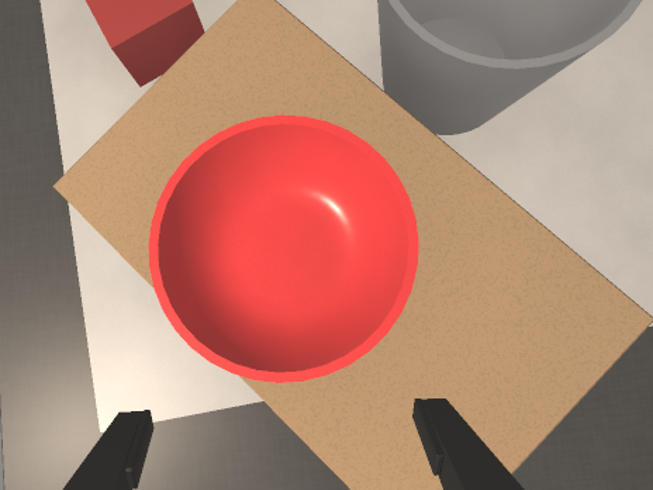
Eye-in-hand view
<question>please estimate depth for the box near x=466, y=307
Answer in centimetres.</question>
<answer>It's about 16.9 centimetres away.</answer>
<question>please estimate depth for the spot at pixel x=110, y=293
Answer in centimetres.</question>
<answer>It's about 23.5 centimetres away.</answer>
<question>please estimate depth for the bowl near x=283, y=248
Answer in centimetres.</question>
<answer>It's about 16.7 centimetres away.</answer>
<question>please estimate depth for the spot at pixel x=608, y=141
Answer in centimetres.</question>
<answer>It's about 25.1 centimetres away.</answer>
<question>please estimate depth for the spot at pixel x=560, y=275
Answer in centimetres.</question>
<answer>It's about 17.1 centimetres away.</answer>
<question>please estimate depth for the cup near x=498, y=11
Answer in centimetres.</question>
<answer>It's about 24.4 centimetres away.</answer>
